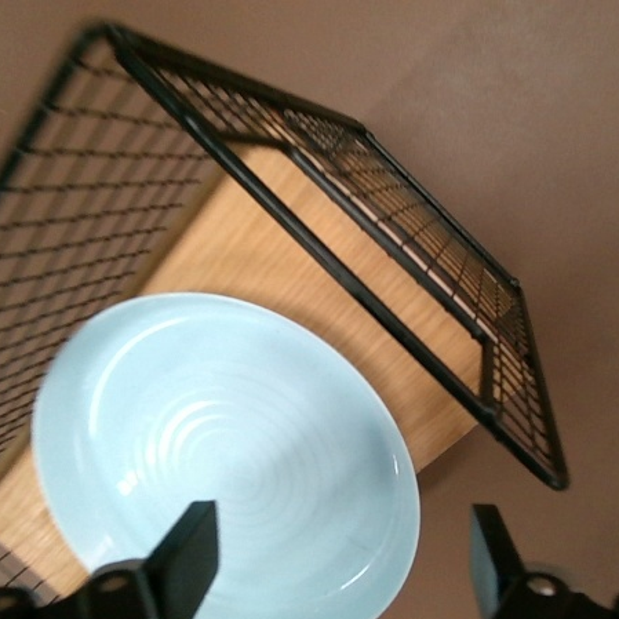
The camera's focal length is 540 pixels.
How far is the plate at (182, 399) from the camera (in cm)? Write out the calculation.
Real span ~ 17.2 cm
Edge pixels: (60, 353), (399, 590)
Span in the image = sqrt((399 - 60)**2 + (590 - 353)**2) = 414 px
Distance = focal length * real span / span in the image = 540 * 17.2 / 414 = 22.4 cm
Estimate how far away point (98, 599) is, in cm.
10.6
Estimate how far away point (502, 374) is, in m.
0.168
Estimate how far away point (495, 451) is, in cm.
40.4
